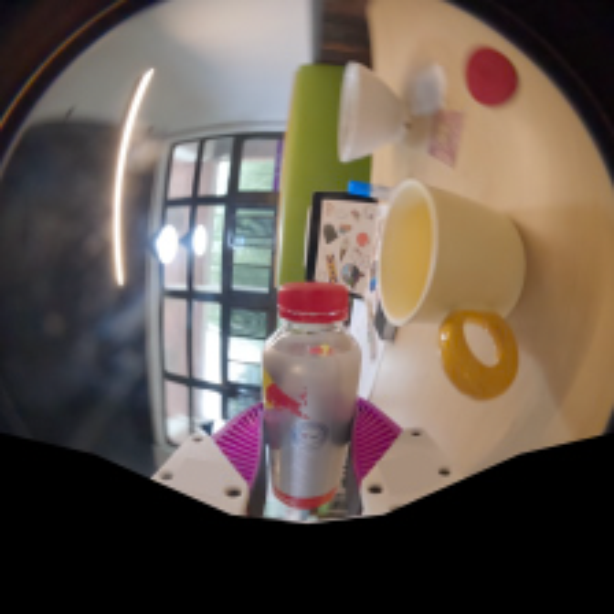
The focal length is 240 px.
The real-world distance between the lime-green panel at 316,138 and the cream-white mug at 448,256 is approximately 1106 mm.
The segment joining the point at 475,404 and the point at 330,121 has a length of 1189 mm.
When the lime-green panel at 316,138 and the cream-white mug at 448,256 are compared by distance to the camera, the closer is the cream-white mug.
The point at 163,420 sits 3113 mm from the camera.
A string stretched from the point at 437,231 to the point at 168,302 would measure 3518 mm.
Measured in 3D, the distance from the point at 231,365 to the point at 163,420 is 1740 mm.
